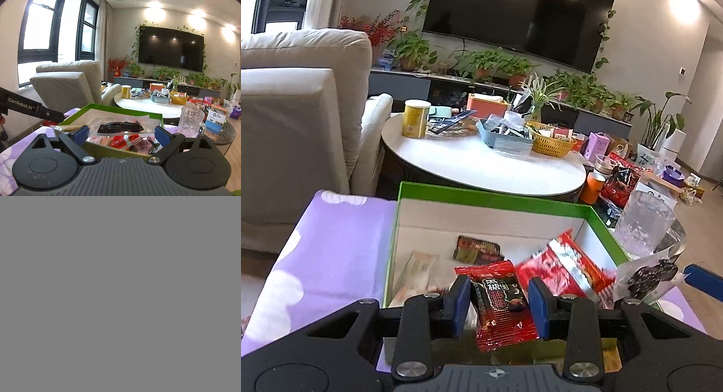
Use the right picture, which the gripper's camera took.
Could you estimate how far the spot at (650, 119) is from the camera?
Answer: 275.2 cm.
does the red snack packet located at (502, 305) sit further than 7.9 cm away from the lens
Answer yes or no.
Answer: Yes.
How far are the green box located at (497, 196) and the red snack packet located at (502, 305) from each other?
Answer: 25.7 cm.
Quick one: the green box located at (497, 196) nearer the lens than the spot at (563, 309)? Answer yes or no.
Answer: No.
does the spot at (502, 223) sit further than 100 cm away from the lens
Answer yes or no.
Answer: No.
Does the gap between the lens and the spot at (451, 57) exceed 100 cm? Answer yes or no.
Answer: Yes.
How far off is the spot at (664, 126) from whoever took this picture?
Answer: 268.1 cm.
